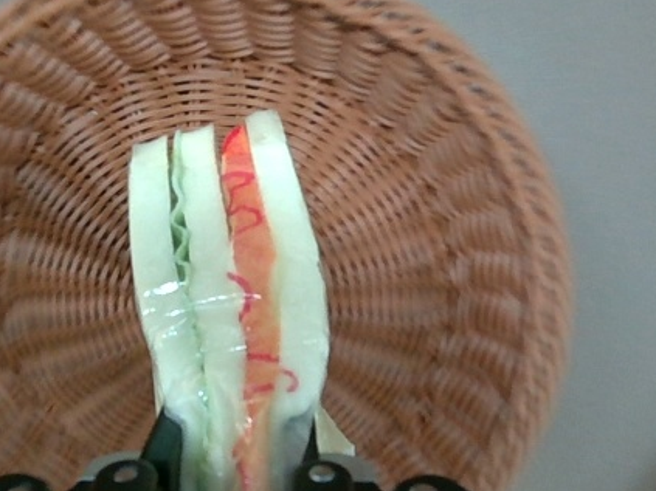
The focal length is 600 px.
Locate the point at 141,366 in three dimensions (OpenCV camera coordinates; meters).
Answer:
(-0.092, 0.060, 0.291)

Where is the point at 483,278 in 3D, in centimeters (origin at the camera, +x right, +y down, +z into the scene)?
(6.8, 1.4, 27.1)

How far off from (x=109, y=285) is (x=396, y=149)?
15.1 cm

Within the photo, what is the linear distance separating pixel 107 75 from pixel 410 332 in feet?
0.603

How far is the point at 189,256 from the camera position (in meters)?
0.147

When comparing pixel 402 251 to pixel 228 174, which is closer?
pixel 228 174

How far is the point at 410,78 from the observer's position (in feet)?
0.798

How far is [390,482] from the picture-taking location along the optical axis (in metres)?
0.290

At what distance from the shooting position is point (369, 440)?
0.301 m

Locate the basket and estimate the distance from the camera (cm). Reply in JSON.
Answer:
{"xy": [3, 256], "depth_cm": 27.7}

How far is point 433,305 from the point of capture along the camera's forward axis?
29.1cm

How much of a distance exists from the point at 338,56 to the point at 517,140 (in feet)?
0.262

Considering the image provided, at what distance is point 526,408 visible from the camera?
0.255 meters

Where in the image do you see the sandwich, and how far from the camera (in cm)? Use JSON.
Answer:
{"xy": [227, 318], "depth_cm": 14.2}

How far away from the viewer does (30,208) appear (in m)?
0.273

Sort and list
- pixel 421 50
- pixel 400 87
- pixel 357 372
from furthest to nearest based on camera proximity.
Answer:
pixel 357 372 → pixel 400 87 → pixel 421 50

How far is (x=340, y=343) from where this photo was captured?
11.61 inches

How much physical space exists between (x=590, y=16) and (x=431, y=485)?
0.835 ft

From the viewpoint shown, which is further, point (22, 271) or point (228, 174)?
point (22, 271)
